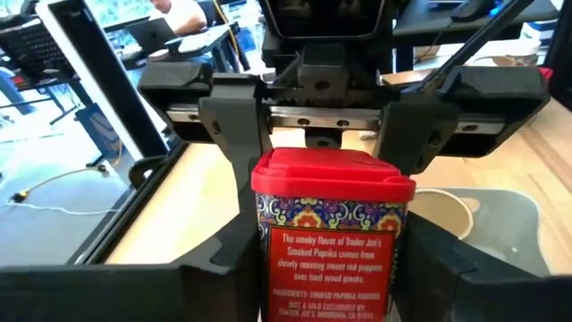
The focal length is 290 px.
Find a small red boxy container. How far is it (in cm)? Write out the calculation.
Pixel: (334, 195)
Endpoints: (261, 234), (399, 234)
Apparent size = 399 - 261 = 138 px
Physical size ≈ 3.7 cm
Depth = focal length · physical size / apparent size = 290 · 3.7 / 138 = 7.8 cm
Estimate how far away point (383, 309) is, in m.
0.079
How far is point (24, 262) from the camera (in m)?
1.762
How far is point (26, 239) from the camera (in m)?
1.939
